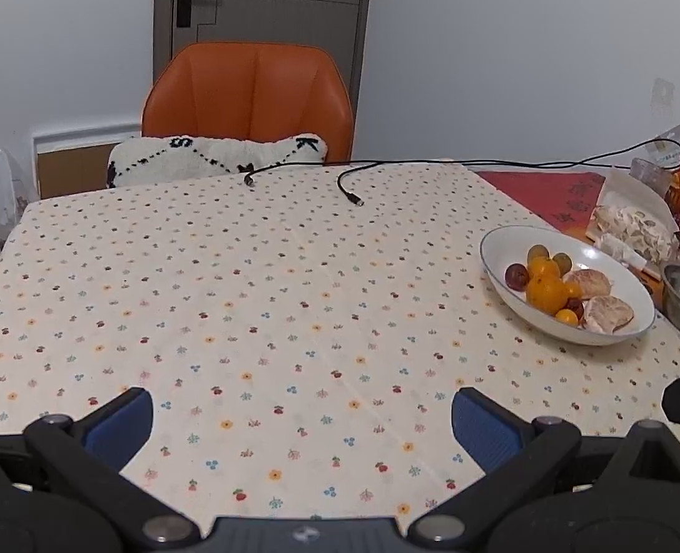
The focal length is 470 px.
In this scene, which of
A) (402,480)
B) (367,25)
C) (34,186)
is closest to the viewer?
(402,480)

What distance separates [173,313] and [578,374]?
0.364 m

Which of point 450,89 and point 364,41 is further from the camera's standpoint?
point 364,41

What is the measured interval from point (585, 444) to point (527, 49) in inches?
52.98

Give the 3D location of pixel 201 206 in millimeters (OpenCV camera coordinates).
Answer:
(-172, -87, 561)

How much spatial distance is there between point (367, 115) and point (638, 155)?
1.282 m

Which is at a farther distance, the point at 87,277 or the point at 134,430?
the point at 87,277

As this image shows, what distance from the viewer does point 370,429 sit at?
30.5 centimetres

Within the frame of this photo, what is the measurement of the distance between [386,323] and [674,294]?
34.7 centimetres

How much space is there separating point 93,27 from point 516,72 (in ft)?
4.780

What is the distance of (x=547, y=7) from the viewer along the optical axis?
3.403ft

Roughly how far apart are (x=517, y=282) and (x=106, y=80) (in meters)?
1.653

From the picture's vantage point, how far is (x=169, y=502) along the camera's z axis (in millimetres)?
235

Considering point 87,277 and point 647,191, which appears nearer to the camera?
point 87,277

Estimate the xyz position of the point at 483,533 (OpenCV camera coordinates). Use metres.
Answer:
(0.022, 0.039, 0.061)

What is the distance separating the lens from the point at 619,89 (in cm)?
92.0

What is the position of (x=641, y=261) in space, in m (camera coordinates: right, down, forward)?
(0.410, -0.021, 0.536)

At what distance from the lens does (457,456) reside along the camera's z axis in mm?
291

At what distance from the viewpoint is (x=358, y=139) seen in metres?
2.064

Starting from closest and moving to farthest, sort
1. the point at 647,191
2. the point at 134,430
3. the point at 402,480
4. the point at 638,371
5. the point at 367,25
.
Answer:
the point at 134,430
the point at 402,480
the point at 638,371
the point at 647,191
the point at 367,25

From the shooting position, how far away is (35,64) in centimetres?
131.2

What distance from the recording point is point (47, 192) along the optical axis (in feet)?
4.887

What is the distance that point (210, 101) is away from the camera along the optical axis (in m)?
1.007
